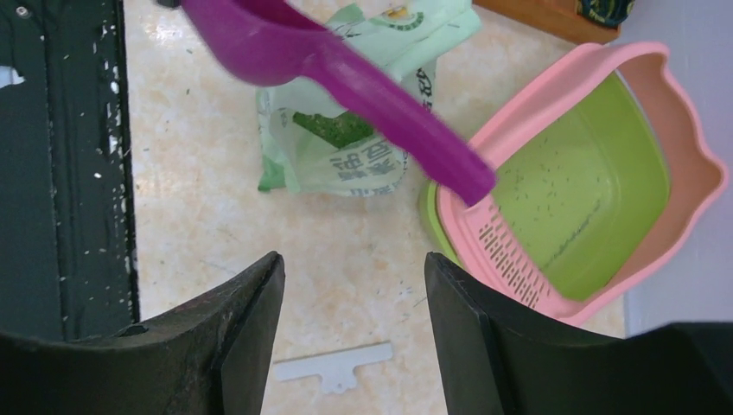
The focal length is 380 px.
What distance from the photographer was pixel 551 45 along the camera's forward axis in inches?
22.68

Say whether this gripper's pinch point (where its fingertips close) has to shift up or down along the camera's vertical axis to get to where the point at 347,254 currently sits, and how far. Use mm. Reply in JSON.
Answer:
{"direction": "down", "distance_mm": 35}

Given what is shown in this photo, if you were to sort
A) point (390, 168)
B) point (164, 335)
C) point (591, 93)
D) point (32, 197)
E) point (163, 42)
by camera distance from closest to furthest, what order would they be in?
point (164, 335) → point (390, 168) → point (32, 197) → point (163, 42) → point (591, 93)

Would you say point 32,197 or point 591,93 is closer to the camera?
point 32,197

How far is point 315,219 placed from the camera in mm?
459

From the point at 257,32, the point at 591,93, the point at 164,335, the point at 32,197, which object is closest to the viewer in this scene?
the point at 164,335

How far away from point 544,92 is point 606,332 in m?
0.417

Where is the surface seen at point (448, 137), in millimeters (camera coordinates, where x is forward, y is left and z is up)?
(181, -39, 35)

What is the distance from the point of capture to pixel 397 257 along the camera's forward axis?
1.612ft

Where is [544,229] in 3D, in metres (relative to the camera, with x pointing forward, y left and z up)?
(0.564, -0.270, -0.029)

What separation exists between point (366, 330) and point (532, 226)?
0.953ft

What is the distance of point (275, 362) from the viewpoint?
44.1 cm

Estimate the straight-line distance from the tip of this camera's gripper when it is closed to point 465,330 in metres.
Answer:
0.061

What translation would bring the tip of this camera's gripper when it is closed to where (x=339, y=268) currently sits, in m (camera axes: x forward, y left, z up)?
(0.318, 0.030, -0.052)

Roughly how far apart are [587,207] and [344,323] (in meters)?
0.423

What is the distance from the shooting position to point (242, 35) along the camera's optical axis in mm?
168

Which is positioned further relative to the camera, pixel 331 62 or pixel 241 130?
pixel 241 130

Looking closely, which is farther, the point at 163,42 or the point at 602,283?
the point at 602,283

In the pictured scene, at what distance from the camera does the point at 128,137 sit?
1.305 feet

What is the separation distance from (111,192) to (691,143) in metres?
0.701

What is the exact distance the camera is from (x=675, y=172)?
51.7 cm

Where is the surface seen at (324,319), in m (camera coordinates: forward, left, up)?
(0.461, 0.052, -0.135)

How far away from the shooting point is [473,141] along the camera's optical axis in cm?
42.3

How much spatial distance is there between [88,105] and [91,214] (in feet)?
0.376

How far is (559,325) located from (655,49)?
19.22 inches

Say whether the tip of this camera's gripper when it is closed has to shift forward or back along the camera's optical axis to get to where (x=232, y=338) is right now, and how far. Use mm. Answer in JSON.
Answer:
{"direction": "back", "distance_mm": 59}

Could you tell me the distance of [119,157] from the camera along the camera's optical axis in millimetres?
394
